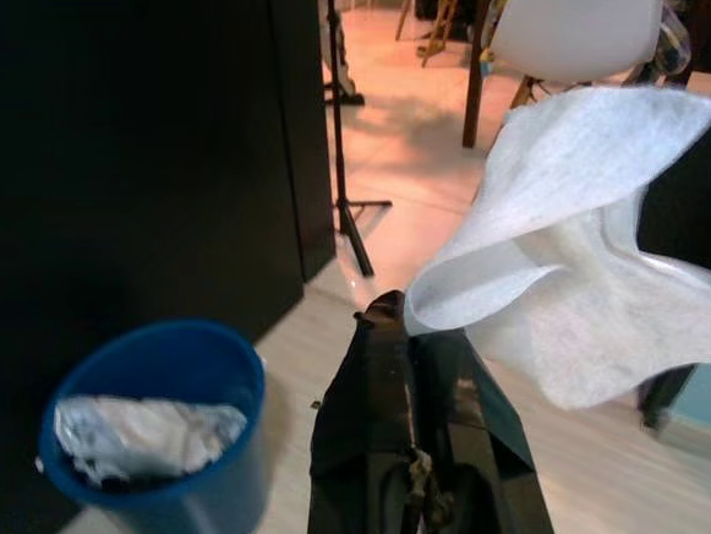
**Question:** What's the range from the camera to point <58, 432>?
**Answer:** ~62.4cm.

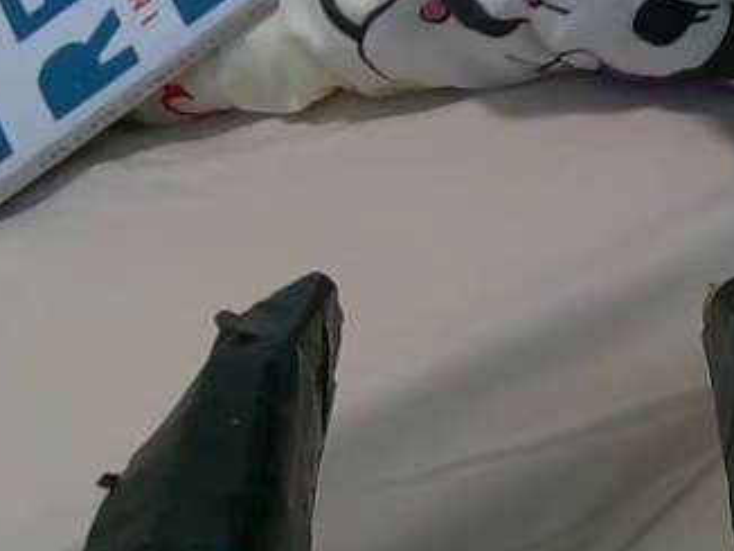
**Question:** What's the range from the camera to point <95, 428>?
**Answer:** ~26.5cm.

